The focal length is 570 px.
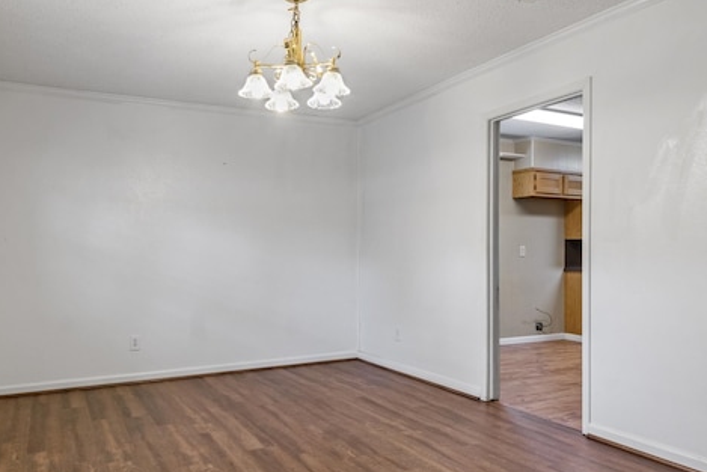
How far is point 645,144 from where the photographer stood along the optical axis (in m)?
3.24

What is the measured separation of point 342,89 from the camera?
9.78 ft

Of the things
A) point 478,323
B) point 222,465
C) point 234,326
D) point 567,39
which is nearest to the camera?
point 222,465

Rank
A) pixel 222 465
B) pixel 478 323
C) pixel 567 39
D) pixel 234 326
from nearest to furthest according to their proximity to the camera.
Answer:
1. pixel 222 465
2. pixel 567 39
3. pixel 478 323
4. pixel 234 326

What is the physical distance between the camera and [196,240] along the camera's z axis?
532cm

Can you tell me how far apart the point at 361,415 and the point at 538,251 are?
420 centimetres

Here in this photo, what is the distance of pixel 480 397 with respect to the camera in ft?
14.3

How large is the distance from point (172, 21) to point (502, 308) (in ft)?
16.8

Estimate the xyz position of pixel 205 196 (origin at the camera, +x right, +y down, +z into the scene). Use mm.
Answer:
(-1413, -372, 5370)

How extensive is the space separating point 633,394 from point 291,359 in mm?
3346

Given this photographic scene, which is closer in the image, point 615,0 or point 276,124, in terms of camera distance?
point 615,0

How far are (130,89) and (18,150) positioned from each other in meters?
1.04

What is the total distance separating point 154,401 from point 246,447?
1.38 m

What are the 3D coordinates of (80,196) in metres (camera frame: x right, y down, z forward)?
(-2.37, -0.34, 4.85)

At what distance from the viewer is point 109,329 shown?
4.92 meters

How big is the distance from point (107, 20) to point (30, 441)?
104 inches

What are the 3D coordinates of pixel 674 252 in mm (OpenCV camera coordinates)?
(1704, 91, 3078)

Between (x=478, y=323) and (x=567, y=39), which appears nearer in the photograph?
(x=567, y=39)

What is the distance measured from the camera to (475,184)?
14.7ft

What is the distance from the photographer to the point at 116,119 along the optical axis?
16.5 ft

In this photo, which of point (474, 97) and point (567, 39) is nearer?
point (567, 39)

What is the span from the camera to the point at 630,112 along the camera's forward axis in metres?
3.33

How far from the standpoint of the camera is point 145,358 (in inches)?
199
